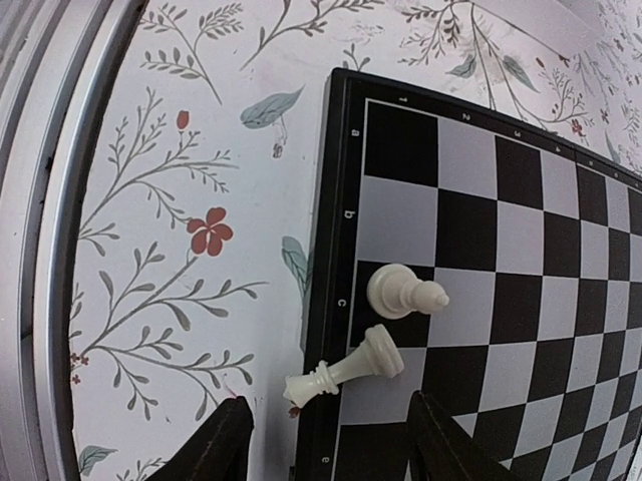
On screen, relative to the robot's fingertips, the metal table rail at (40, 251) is higher.
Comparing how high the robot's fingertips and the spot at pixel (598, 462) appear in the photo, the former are higher.
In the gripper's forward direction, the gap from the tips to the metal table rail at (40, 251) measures 37 millimetres.
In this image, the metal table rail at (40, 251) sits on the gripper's left.
